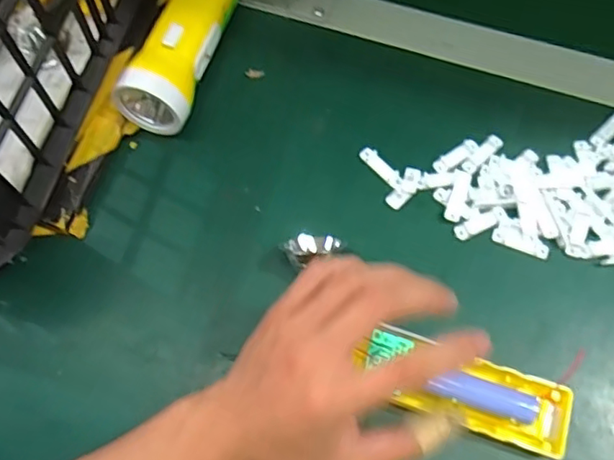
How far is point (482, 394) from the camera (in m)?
0.336
